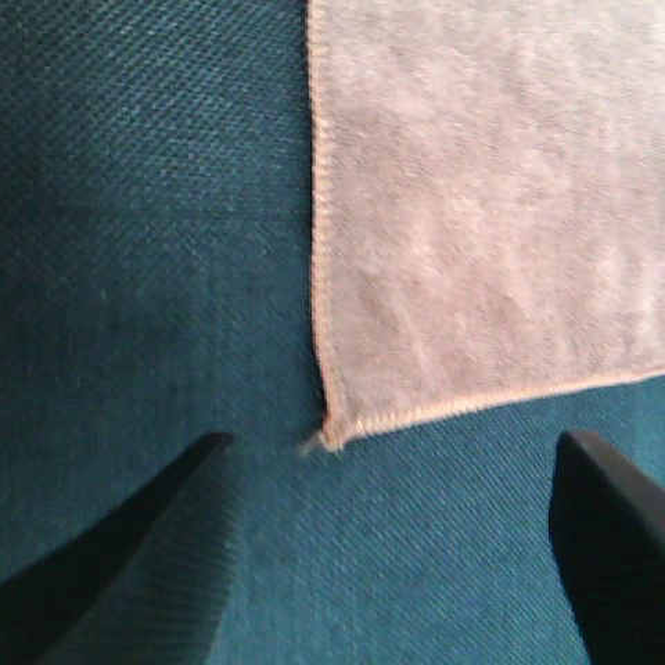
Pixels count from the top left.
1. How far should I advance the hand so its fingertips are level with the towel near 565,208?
For the fingertips to be even with the towel near 565,208, the arm must advance 0.132 meters.
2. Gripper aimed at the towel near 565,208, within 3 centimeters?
No.
